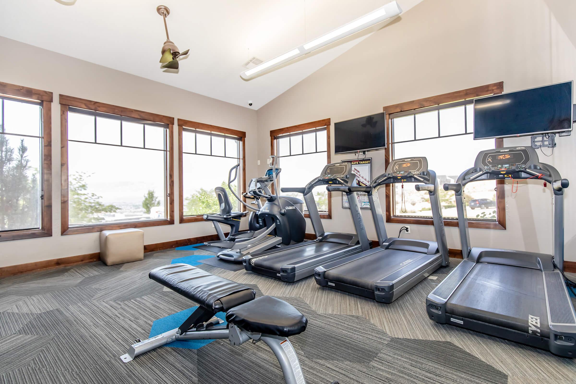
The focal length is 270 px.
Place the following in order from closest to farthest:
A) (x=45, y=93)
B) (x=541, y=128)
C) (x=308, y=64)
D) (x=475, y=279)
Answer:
(x=475, y=279) < (x=541, y=128) < (x=45, y=93) < (x=308, y=64)

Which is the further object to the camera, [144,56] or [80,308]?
[144,56]

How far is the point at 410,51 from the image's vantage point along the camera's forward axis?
16.1 ft

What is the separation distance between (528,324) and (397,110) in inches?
157

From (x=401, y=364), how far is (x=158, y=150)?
558 cm

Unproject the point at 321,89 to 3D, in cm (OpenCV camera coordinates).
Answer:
(77, -236, 613)

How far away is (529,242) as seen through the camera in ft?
12.8

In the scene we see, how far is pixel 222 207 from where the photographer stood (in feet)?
17.8

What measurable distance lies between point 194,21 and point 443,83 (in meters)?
4.26

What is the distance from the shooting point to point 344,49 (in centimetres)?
570

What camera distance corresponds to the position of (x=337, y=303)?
283 cm

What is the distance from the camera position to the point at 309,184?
178 inches

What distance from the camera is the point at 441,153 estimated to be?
185 inches

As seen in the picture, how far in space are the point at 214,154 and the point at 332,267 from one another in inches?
174

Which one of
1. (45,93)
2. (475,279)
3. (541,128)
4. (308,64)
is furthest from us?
(308,64)

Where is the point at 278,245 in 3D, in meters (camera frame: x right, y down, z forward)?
(-0.19, 1.02, 5.09)

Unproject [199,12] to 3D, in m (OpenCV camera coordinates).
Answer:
(-1.36, -2.74, 4.06)

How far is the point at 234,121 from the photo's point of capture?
6.90 meters

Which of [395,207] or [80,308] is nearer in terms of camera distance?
[80,308]

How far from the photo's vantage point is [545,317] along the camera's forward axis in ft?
6.47

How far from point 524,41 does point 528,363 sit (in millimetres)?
4407

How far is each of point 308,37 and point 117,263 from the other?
17.6ft

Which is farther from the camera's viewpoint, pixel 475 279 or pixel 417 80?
pixel 417 80
